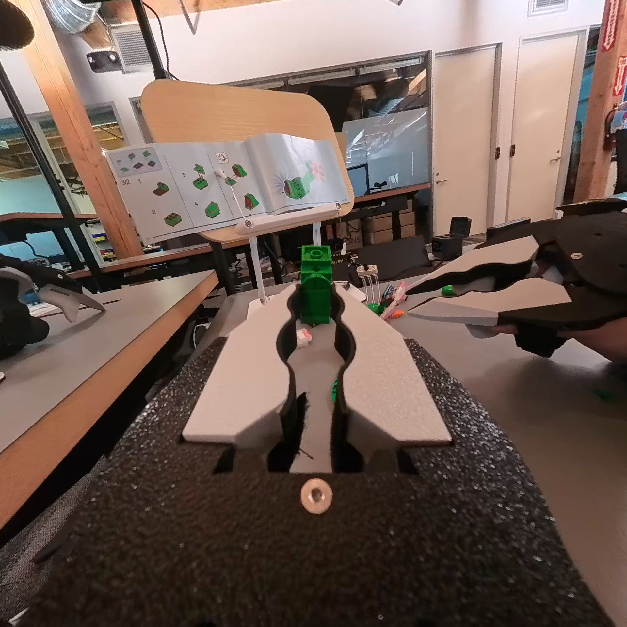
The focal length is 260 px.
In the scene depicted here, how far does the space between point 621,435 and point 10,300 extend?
1.890 ft

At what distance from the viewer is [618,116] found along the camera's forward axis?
2.539 m

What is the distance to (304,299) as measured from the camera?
140 mm

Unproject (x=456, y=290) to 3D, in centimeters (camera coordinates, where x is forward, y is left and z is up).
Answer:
(24.2, -13.1, 2.1)

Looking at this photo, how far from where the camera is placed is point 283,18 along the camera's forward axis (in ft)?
9.856

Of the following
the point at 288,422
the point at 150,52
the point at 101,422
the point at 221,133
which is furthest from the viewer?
the point at 150,52

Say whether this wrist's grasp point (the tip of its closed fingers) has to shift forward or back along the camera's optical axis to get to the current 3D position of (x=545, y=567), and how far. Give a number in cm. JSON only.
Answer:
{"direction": "back", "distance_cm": 10.8}

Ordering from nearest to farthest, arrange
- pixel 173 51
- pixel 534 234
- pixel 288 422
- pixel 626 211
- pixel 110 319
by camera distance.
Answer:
pixel 288 422
pixel 534 234
pixel 110 319
pixel 626 211
pixel 173 51

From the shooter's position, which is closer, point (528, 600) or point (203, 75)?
point (528, 600)

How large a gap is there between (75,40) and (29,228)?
2700 millimetres

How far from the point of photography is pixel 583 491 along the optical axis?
145 mm

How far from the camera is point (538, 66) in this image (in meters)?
3.572

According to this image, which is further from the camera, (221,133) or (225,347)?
(221,133)

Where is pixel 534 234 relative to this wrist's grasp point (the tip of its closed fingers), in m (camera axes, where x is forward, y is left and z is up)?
(0.054, -0.174, 0.047)

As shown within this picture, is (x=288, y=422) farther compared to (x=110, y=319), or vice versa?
(x=110, y=319)

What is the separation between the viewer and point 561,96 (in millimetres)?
3753

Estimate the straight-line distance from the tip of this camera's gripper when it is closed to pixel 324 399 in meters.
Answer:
0.140

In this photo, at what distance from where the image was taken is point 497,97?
3.599m

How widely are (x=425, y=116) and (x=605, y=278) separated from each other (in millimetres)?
4573

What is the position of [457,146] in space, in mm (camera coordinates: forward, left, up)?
(3795, -2071, 2405)

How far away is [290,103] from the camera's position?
0.483 metres

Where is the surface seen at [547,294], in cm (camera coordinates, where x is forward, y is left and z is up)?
(17.8, -15.9, 1.3)

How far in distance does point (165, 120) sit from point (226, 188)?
11.5 cm

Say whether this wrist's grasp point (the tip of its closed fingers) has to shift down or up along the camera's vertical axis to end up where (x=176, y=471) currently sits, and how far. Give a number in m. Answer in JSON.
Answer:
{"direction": "down", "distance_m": 0.049}

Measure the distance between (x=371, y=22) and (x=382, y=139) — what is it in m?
1.207

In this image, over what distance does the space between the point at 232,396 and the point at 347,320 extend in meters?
0.052

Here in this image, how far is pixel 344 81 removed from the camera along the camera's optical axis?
3.390 meters
